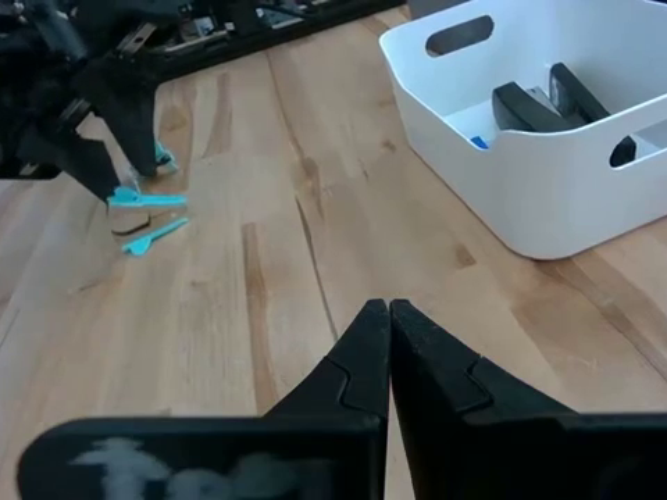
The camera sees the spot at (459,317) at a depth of 22.6 centimetres.
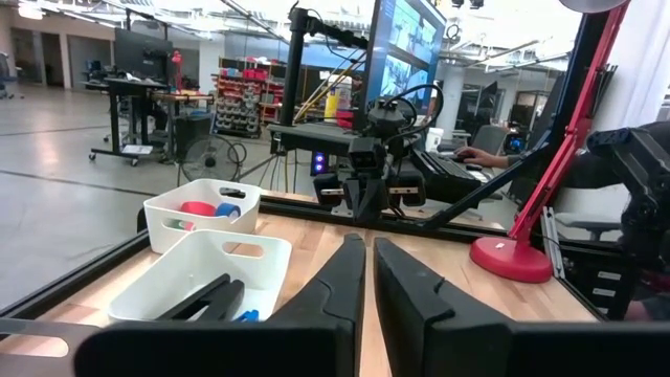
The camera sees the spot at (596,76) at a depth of 55.6 centimetres.
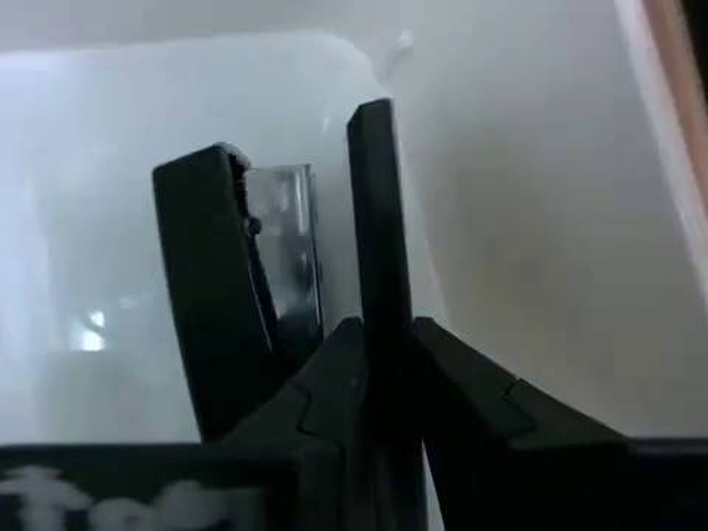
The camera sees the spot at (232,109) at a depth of 13.6 centimetres.
